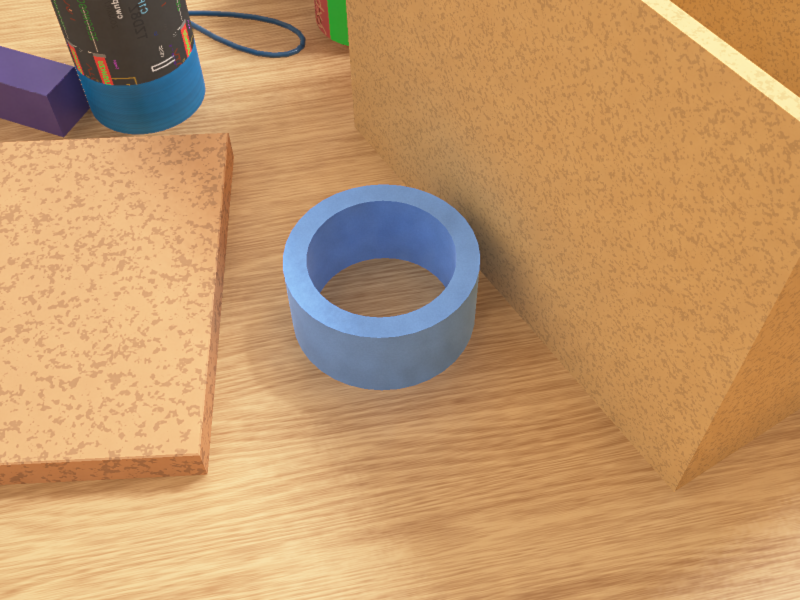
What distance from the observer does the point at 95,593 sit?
41.1 centimetres

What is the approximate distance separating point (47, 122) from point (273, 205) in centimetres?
16.0

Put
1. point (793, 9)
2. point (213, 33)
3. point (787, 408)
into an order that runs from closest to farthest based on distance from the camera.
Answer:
point (787, 408) → point (793, 9) → point (213, 33)

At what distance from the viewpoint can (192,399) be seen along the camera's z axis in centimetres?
44.5

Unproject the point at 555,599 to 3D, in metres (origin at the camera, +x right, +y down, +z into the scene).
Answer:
(0.069, 0.133, 0.407)

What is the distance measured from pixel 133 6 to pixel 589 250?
0.970 ft

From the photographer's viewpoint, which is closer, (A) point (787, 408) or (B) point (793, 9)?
(A) point (787, 408)

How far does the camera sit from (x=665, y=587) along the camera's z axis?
0.410m

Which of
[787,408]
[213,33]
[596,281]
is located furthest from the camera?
[213,33]

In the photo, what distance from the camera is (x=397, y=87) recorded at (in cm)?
50.5

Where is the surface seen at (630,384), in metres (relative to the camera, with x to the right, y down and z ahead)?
(0.107, 0.039, 0.427)

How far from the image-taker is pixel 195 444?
1.412 feet

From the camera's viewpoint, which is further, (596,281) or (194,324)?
(194,324)

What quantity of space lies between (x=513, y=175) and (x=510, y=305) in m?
0.092

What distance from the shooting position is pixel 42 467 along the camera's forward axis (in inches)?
16.92

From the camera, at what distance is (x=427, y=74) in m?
0.467

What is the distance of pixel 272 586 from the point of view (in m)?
0.412

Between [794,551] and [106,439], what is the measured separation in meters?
0.323

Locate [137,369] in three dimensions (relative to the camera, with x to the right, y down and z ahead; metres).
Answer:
(-0.130, 0.035, 0.455)

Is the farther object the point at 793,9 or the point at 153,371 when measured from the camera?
the point at 793,9

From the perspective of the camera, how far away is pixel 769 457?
447 mm

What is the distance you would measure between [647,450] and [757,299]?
0.140m
